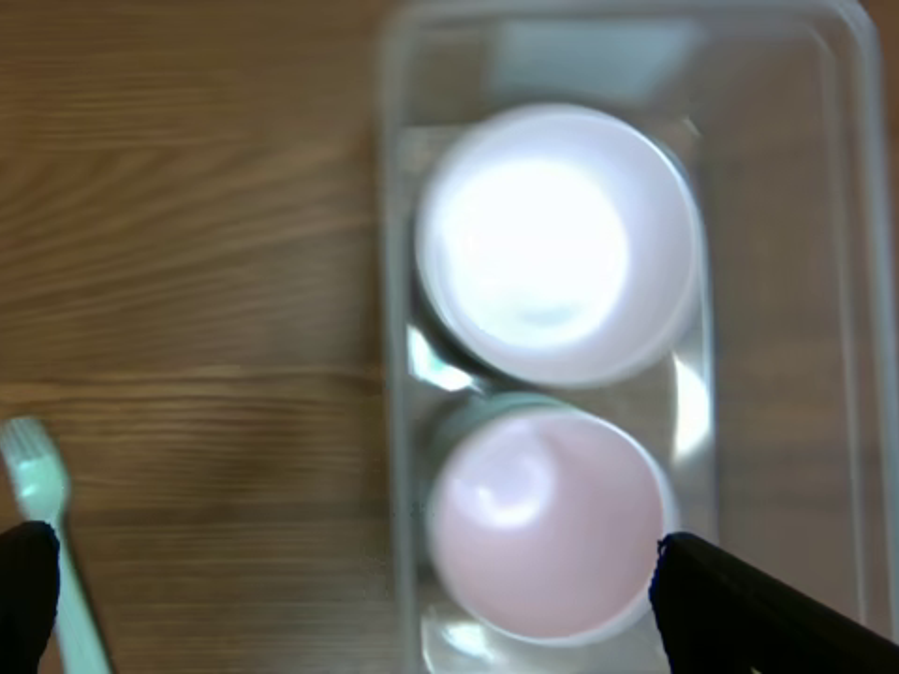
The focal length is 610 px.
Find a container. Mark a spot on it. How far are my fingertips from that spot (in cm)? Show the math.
Where the fingertips would meet: pixel (355, 554), depth ≈ 9.5 cm
Container: pixel (740, 77), depth ≈ 32.5 cm
Ahead = object depth - fingertip depth = 32.5 - 9.5 = 23.0 cm
Right of the fingertips ≈ 20.6 cm
Down from the fingertips ≈ -17.5 cm
Total distance = √(ahead² + right² + down²) = √(23.0² + 20.6² + (-17.5)²) = 35.5 cm
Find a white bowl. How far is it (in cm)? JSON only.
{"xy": [560, 249], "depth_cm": 29.8}
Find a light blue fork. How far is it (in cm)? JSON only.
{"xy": [36, 470], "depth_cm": 31.6}
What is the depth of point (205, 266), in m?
0.33
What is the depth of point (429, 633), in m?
0.32
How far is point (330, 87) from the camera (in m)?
0.33
